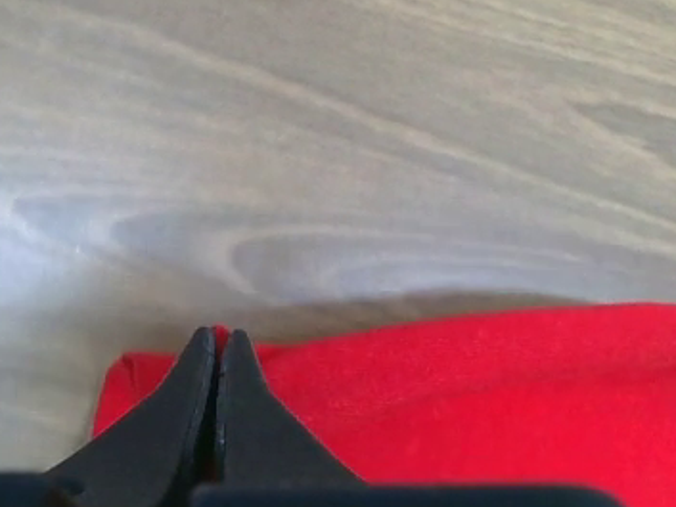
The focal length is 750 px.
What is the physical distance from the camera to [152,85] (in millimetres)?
217

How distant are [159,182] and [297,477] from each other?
152 mm

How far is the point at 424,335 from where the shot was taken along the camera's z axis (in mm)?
233

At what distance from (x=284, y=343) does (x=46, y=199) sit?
0.266ft

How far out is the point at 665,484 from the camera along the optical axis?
0.260 metres

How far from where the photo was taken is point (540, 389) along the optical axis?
0.813ft

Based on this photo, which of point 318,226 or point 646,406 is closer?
point 318,226

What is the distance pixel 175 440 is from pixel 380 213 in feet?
0.512

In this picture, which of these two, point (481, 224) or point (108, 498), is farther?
point (481, 224)

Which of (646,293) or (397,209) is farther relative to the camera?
(646,293)

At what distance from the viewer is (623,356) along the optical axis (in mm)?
253

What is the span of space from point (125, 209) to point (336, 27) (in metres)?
0.088

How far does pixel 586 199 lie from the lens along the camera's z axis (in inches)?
10.27

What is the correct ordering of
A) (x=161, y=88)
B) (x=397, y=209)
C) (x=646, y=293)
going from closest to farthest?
(x=161, y=88), (x=397, y=209), (x=646, y=293)

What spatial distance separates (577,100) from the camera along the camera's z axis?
0.861 ft

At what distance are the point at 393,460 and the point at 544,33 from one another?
0.490 feet

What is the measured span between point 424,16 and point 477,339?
0.105 m

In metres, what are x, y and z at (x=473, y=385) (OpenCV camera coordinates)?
(0.042, 0.041, 0.240)

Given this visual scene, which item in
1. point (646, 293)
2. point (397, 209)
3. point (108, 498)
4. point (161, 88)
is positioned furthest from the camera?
point (646, 293)

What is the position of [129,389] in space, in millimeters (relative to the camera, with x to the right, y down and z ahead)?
(-60, 39, 209)

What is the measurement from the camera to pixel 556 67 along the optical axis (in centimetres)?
26.1

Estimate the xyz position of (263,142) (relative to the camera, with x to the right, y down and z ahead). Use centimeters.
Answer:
(-2.3, -3.4, 22.7)

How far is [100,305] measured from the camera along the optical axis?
0.209 meters
